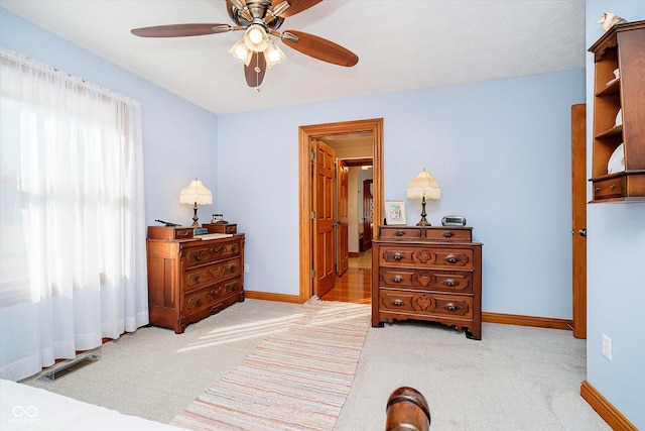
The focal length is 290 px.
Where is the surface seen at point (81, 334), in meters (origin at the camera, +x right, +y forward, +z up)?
(-1.92, 2.29, -0.95)

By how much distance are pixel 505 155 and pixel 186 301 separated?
11.6ft

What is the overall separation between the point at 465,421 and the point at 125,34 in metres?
3.44

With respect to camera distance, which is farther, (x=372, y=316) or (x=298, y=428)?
(x=372, y=316)

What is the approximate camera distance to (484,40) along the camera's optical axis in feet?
7.46

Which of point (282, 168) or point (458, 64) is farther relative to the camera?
point (282, 168)

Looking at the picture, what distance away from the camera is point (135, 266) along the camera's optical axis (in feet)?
9.02

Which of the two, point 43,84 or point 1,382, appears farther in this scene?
point 43,84

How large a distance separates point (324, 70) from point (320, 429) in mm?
2775

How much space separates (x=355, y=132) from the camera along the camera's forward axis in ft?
11.6

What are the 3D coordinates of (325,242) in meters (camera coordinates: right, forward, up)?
(0.04, 4.19, -0.40)

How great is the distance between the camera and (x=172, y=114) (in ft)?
10.8

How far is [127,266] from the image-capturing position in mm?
2664

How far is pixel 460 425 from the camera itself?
1.53 m

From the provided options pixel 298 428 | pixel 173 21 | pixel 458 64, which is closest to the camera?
pixel 298 428

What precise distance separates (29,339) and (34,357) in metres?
0.13

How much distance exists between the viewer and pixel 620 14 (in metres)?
1.50

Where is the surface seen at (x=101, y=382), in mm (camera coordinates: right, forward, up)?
(-1469, 1909, -1104)

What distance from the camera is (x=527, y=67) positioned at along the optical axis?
270cm

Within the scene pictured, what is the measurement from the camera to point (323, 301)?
148 inches

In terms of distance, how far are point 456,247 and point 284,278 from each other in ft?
6.90

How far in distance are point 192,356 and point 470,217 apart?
9.61ft

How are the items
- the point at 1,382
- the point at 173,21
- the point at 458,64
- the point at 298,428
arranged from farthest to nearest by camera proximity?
1. the point at 458,64
2. the point at 173,21
3. the point at 298,428
4. the point at 1,382
